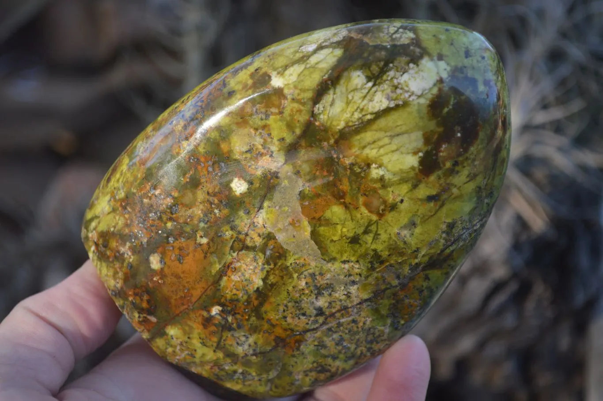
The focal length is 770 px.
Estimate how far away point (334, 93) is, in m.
0.192
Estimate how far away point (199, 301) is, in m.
0.203
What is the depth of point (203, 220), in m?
0.199
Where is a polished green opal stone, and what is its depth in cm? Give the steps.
Pixel: (305, 201)
Edge pixels: (133, 321), (501, 65)
Size in the image = √((501 - 133)² + (321 - 65)²) = 448 px
True size ≈ 11.6 cm
Depth = focal length × true size / size in the image = 770 × 11.6 / 448 = 19.9 cm
